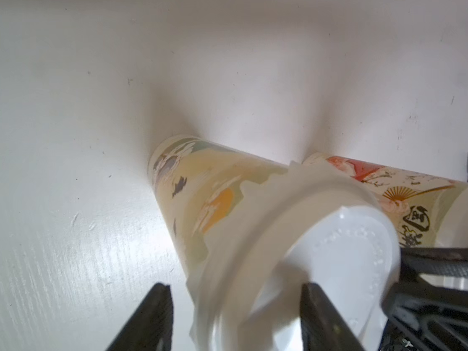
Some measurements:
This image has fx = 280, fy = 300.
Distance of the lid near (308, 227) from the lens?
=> 9.8 centimetres
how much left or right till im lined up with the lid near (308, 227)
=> right by 2.5 centimetres
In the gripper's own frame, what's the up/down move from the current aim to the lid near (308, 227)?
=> up by 1.8 centimetres
